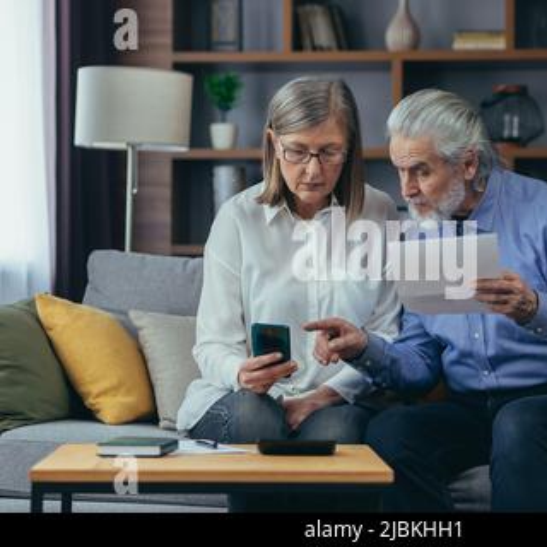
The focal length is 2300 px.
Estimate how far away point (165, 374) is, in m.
5.342
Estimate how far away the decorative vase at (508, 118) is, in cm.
854.5
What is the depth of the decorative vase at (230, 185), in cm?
856.5
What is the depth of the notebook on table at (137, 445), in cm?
376.6
